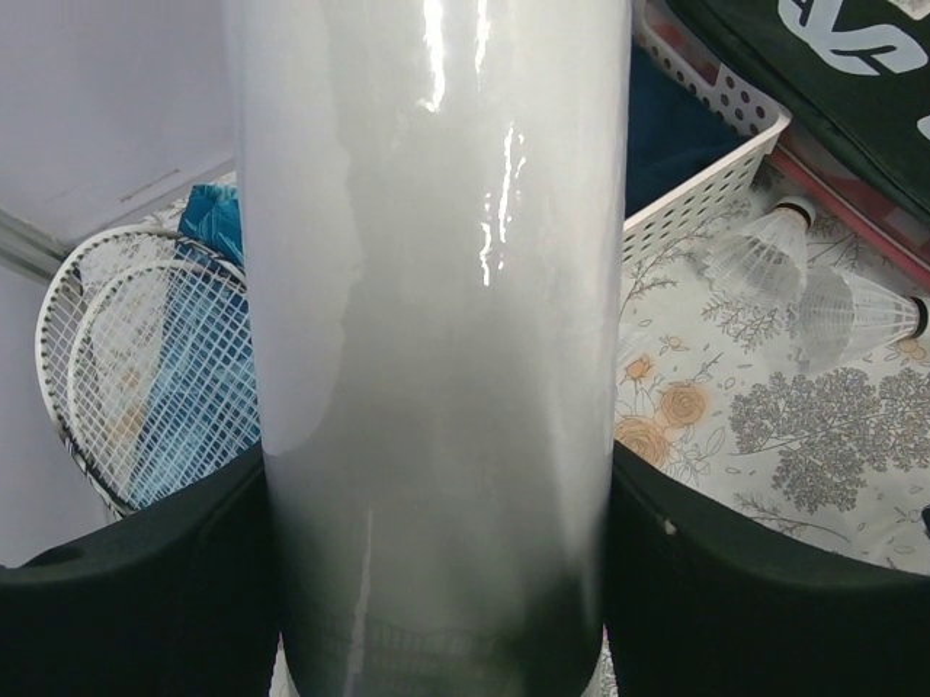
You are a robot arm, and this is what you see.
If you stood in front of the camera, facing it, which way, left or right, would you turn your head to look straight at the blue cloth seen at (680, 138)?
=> left
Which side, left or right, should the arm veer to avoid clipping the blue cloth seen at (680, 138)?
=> left
